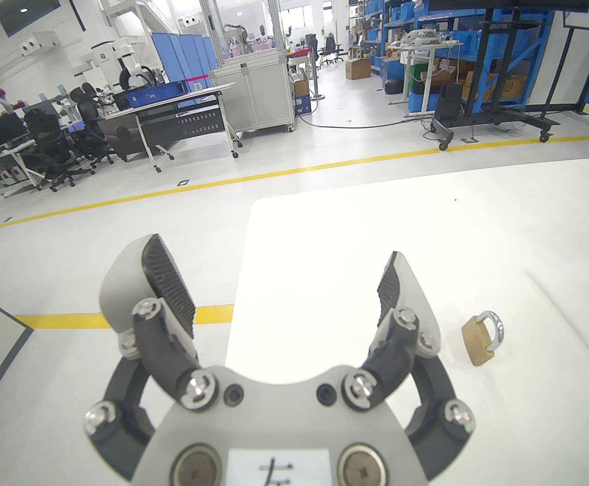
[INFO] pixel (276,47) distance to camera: 2.4 m.
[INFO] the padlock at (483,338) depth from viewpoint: 0.2 m.
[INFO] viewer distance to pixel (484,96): 2.1 m.
